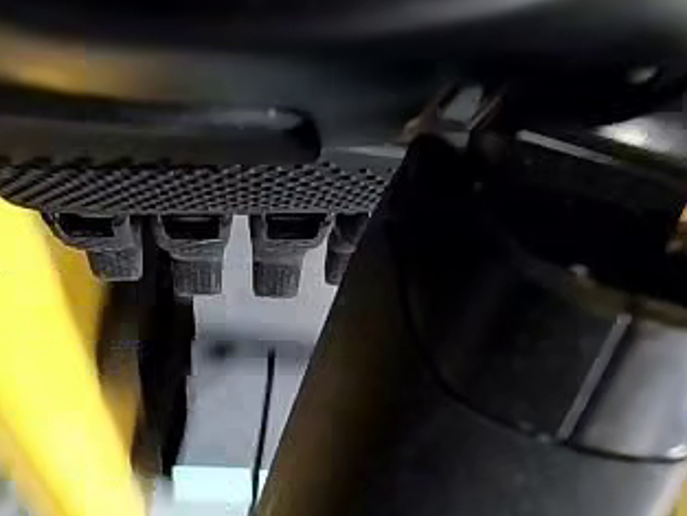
**The surface at [99, 104] — depth (cm)?**
That's 6cm.

**Which is farther from the spot the photo was taken from, the surface at [51, 198] or the surface at [69, 128]?**
The surface at [51, 198] lies farther out.

**How much is the distance from the surface at [110, 137] to the surface at [547, 304] (cm)?**
4cm

**In this picture, how far from the camera is the surface at [110, 137] (cm)?**
The depth is 6cm.

**How far away does the surface at [310, 449] sit from the point where this was shot (cm)?**
That's 7cm.

**Roughly how far is the surface at [310, 449] from the surface at [51, 198] in the actual scene (cm)?**
The distance is about 5cm.

